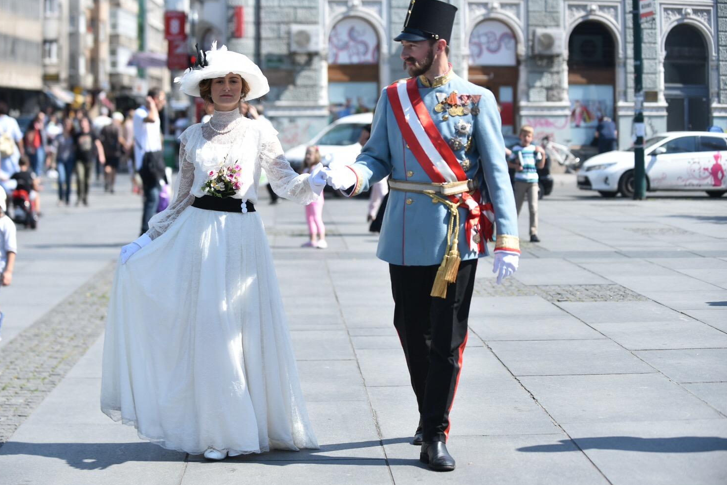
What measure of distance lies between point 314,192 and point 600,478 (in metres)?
1.85

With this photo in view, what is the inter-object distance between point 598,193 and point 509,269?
1973 cm

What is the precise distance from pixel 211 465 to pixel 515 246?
1.76m

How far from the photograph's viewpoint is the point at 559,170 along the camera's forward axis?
87.6 feet

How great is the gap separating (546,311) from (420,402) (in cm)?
379

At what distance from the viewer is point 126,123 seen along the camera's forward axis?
74.0 ft

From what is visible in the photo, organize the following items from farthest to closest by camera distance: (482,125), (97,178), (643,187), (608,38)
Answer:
(97,178) > (608,38) > (643,187) > (482,125)

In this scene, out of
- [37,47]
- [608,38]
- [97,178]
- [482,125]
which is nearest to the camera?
[482,125]

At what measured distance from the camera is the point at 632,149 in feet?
68.2

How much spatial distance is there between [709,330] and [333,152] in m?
15.3

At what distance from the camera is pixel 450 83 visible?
16.3 feet

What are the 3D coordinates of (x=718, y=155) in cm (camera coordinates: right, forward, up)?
(532, 1597, 130)

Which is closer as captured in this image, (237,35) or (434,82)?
(434,82)

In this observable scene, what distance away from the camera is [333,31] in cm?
2833

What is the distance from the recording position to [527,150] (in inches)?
564

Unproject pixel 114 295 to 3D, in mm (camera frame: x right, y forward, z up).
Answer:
(-1230, 5228, -264)

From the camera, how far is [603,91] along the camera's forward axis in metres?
25.1

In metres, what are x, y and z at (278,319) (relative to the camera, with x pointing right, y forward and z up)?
(-0.41, 5.14, -0.37)

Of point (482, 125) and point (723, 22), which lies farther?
point (723, 22)

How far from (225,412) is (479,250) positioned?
141 cm

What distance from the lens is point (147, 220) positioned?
1324 centimetres

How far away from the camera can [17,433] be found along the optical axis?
5671mm
